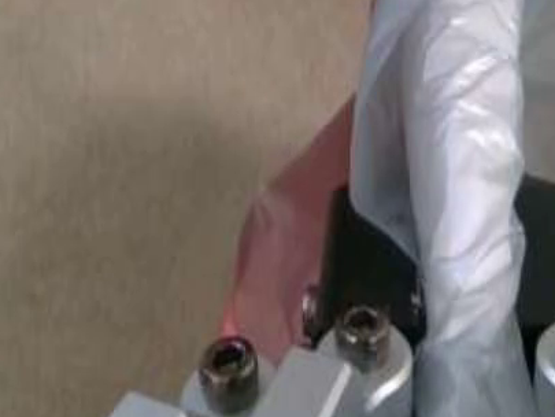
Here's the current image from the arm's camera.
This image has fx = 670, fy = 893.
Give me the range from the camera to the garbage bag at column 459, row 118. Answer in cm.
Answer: 8.9
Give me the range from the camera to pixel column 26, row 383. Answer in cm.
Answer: 32.4
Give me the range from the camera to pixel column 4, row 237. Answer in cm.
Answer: 34.4
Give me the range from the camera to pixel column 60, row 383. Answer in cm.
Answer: 32.7
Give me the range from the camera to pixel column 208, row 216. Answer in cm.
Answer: 37.3
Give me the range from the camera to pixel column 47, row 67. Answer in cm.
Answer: 37.8
